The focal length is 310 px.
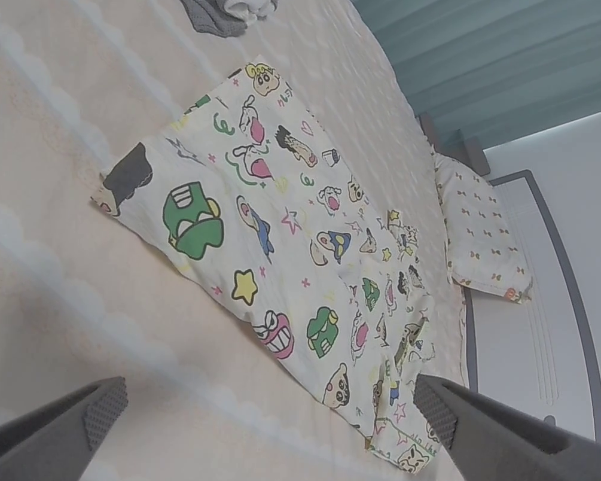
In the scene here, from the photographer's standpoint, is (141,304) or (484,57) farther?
(484,57)

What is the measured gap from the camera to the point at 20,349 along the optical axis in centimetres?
10.8

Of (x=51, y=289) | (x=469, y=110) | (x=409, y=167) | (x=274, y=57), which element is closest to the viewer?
(x=51, y=289)

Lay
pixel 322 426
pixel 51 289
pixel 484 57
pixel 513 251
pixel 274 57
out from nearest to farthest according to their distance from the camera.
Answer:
1. pixel 51 289
2. pixel 322 426
3. pixel 274 57
4. pixel 513 251
5. pixel 484 57

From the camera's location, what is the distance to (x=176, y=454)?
6.36 inches

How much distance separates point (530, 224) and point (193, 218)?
5.159 ft

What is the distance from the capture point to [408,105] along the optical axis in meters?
1.280

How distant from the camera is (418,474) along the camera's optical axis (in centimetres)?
46.9

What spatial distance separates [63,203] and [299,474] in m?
0.284

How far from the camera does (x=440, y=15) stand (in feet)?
4.041

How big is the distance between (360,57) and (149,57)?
2.606 ft

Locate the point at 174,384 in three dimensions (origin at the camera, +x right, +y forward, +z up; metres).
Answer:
(-0.076, 0.173, -0.090)

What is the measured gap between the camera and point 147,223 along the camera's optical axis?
16.2cm

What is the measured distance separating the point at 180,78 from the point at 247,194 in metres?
0.118

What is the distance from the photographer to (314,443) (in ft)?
0.869

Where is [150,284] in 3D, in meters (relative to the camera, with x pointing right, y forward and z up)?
(-0.091, 0.176, -0.028)

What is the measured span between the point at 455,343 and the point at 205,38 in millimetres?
991

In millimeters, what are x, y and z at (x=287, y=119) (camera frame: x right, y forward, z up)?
(-14, 350, 142)

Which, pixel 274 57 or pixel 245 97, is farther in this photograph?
pixel 274 57

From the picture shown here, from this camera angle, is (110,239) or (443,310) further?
(443,310)

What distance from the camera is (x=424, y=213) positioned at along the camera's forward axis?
88.7 cm

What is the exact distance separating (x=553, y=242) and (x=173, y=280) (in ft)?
5.043

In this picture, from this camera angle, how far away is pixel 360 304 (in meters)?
0.393
